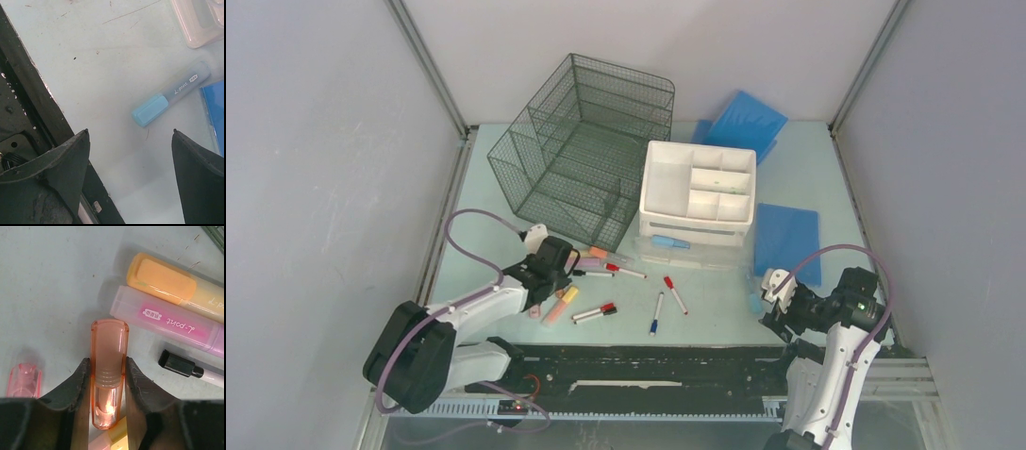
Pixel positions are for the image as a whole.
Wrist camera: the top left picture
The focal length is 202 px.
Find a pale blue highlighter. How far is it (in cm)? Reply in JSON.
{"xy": [171, 95], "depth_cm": 24.9}
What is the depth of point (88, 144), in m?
0.146
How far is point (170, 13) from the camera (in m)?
0.261
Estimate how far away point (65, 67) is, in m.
0.238
